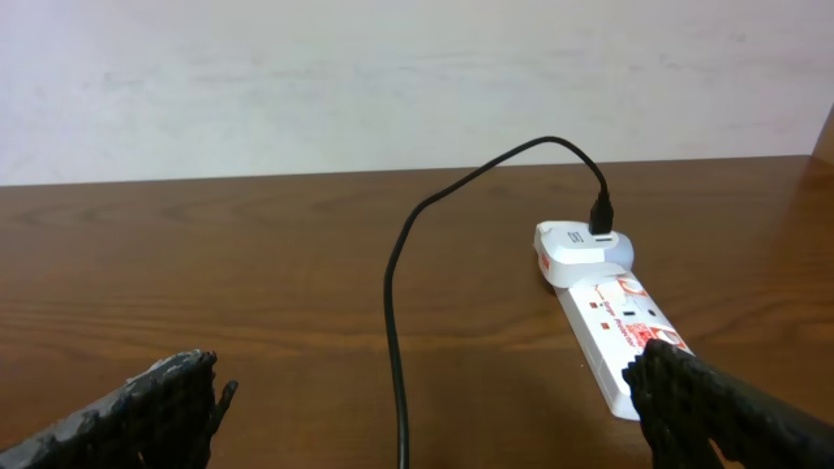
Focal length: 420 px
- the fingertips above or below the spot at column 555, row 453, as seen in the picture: above
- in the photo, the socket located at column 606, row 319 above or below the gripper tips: above
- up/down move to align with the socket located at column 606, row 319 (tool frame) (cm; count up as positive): -11.4
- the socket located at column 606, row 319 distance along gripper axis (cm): 18.2
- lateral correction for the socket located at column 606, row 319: right
